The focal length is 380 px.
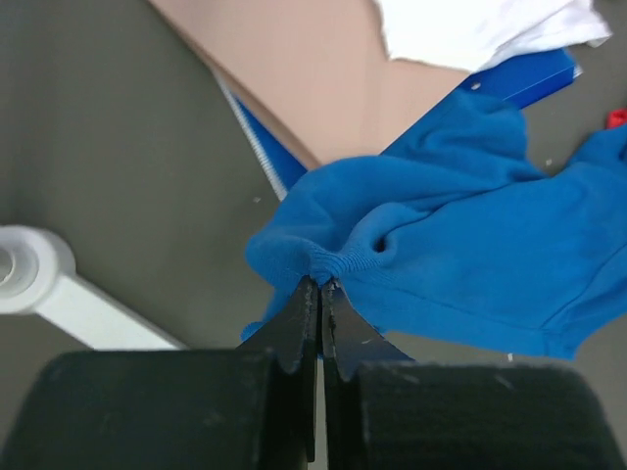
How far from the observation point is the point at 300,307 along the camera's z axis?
0.108 m

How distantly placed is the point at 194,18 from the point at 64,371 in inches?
13.08

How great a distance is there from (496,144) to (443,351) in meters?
0.179

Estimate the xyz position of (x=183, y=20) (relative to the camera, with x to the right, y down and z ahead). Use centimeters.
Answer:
(-10.6, -17.0, 29.8)

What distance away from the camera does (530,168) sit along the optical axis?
325mm

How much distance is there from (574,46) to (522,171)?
18.1 centimetres

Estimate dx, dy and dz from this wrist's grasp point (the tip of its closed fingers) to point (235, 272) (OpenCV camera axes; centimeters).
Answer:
(-6.4, 0.9, 14.4)

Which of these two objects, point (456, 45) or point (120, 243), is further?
point (456, 45)

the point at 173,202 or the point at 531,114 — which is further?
the point at 531,114

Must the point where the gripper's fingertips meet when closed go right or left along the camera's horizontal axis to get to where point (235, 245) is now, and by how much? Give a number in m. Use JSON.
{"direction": "left", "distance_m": 0.065}

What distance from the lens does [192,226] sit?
0.293 metres

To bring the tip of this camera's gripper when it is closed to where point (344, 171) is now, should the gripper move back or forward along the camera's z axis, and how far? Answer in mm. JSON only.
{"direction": "forward", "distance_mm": 113}

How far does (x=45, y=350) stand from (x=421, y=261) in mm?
267

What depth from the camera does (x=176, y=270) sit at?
286 millimetres

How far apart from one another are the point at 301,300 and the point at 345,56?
0.805ft

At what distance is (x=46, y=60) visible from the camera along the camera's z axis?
29.2cm

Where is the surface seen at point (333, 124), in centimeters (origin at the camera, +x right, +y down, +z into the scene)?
(1.1, -8.2, 28.3)

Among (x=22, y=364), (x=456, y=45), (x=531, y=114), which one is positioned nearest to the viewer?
(x=22, y=364)

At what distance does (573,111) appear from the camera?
1.237ft

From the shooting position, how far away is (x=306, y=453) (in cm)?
7.5

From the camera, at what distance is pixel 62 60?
29.4 cm

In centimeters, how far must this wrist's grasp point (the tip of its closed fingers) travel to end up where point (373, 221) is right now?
10.5

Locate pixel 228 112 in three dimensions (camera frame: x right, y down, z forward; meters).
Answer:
(-0.073, -0.101, 0.312)

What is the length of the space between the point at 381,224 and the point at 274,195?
0.100 m

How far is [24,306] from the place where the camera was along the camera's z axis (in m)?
0.242

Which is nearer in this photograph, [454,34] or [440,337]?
[440,337]

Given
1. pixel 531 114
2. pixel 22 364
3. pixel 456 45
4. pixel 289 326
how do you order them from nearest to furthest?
pixel 289 326 < pixel 22 364 < pixel 456 45 < pixel 531 114
